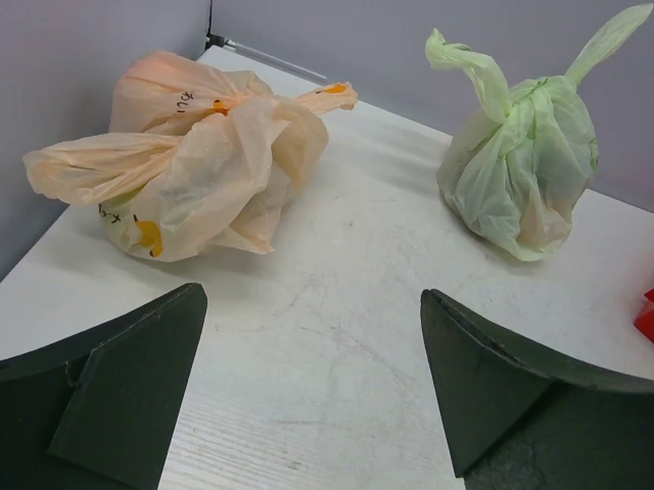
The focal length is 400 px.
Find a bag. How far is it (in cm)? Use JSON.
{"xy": [200, 163], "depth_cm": 31.7}
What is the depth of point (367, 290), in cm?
44.5
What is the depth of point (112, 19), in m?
0.416
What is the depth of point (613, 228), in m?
0.658
